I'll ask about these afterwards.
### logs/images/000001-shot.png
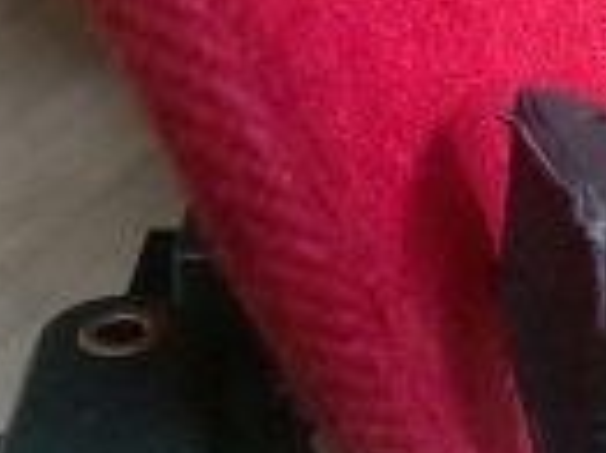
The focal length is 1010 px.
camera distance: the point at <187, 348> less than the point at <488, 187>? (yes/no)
Yes

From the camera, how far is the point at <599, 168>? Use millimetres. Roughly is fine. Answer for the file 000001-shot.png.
Roughly 87 millimeters

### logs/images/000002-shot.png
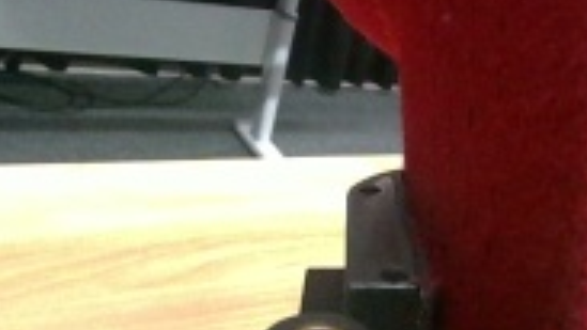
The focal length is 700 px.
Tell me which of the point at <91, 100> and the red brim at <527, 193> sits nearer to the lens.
The red brim at <527, 193>

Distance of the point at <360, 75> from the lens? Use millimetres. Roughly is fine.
Roughly 2453 millimeters

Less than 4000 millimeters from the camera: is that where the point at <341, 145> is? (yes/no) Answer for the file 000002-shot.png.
Yes

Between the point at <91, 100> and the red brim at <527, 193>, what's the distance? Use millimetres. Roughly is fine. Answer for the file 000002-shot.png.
Roughly 1996 millimeters

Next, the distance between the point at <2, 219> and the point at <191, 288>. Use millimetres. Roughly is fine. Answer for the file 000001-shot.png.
Roughly 51 millimeters

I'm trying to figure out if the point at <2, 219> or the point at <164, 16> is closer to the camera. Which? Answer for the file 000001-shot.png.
The point at <164, 16>

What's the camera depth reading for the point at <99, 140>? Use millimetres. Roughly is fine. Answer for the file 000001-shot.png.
Roughly 129 millimeters

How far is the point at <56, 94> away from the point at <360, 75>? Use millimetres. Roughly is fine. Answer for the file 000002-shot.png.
Roughly 1009 millimeters

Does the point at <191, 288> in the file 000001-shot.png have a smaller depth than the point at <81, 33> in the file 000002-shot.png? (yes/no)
Yes

